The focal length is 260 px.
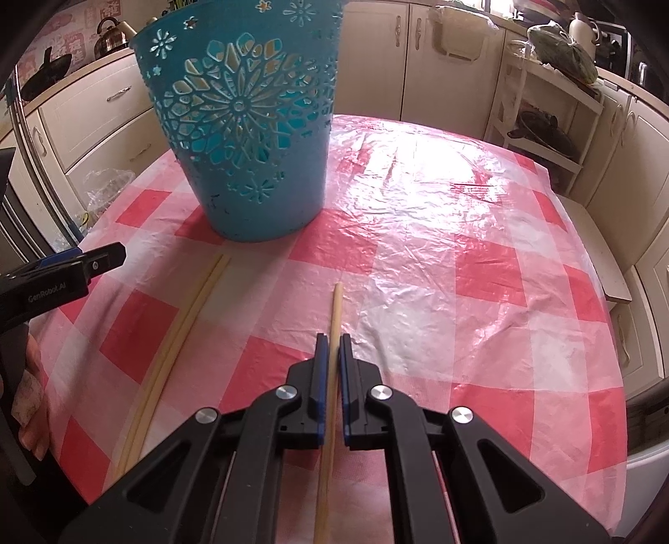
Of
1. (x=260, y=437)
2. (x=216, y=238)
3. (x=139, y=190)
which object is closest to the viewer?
(x=260, y=437)

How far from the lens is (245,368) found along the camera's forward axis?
0.124 meters

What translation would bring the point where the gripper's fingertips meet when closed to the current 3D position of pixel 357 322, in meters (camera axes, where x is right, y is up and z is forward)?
(0.012, 0.013, 0.011)

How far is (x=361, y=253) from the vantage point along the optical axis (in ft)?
0.558

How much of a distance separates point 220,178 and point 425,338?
0.147 meters

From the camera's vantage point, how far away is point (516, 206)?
201 millimetres

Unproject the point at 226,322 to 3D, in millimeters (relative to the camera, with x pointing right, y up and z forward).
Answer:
(-63, -24, 140)

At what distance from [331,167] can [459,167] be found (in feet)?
0.462

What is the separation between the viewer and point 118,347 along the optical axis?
4.88 inches

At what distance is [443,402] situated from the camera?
0.109 metres

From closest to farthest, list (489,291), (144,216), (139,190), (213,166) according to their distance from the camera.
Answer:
(213,166)
(489,291)
(144,216)
(139,190)

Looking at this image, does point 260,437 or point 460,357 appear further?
point 460,357

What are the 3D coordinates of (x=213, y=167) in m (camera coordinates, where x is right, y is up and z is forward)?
(-0.068, 0.063, 0.123)

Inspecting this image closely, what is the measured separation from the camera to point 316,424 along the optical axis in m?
0.066

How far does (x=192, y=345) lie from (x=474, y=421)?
0.470 feet

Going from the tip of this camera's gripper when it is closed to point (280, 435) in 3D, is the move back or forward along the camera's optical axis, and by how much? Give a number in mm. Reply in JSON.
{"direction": "back", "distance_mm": 67}

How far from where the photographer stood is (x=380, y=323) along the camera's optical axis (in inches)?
5.46

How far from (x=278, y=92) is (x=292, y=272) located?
0.107m

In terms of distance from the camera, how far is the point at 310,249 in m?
0.173

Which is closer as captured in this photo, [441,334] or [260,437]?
[260,437]

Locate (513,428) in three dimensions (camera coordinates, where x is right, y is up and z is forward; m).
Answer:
(0.094, -0.078, 0.094)

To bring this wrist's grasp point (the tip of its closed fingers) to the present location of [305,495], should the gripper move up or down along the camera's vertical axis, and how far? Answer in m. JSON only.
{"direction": "down", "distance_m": 0.060}

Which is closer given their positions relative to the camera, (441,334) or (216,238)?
(441,334)

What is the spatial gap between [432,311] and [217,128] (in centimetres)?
15.4

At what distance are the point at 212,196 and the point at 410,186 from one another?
167 mm

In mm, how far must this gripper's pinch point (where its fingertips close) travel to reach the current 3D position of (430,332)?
53

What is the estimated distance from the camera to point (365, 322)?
14.0cm
